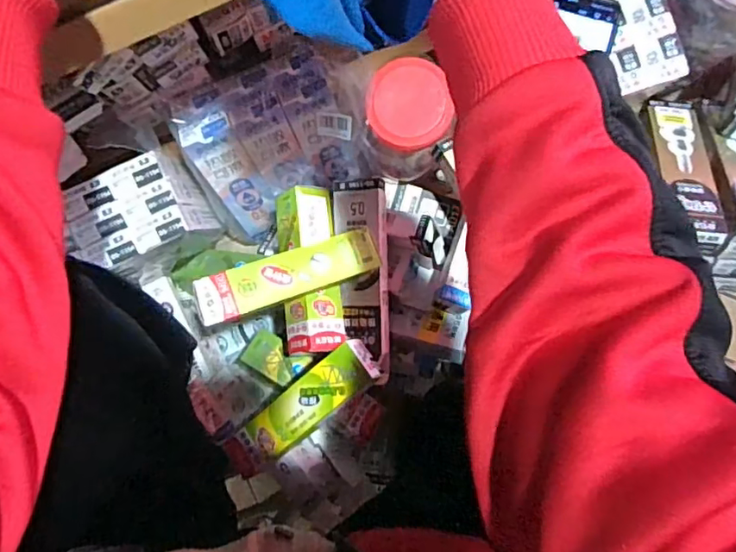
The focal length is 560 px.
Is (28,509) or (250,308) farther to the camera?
(250,308)

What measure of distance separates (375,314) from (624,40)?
1.240 ft

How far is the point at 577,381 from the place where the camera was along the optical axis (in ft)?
0.807

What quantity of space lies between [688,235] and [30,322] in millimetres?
326

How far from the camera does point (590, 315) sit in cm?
26.6

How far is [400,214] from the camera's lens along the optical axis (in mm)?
636

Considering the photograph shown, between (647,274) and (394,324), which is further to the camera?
(394,324)

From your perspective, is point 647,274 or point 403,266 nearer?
point 647,274

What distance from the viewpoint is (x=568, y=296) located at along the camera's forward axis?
0.267 metres

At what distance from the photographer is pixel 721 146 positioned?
0.616 metres

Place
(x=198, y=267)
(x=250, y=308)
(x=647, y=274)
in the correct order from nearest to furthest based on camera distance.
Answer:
(x=647, y=274)
(x=250, y=308)
(x=198, y=267)

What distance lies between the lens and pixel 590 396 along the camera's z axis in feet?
0.777

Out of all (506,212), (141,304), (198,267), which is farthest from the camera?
(198,267)

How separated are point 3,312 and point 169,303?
17.04 inches

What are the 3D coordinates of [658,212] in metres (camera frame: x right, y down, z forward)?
(0.136, -0.030, 0.264)

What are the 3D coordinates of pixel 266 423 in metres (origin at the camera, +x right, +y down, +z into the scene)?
(-0.106, 0.154, 0.588)

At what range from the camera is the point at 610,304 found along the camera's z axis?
10.27 inches

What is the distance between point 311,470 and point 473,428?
1.248ft

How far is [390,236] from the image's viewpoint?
62.4 centimetres

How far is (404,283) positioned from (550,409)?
1.257 ft

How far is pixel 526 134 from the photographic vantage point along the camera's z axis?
0.905ft

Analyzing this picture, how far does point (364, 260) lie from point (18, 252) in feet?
1.066

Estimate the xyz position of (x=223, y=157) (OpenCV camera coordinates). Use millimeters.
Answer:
(-156, -128, 608)
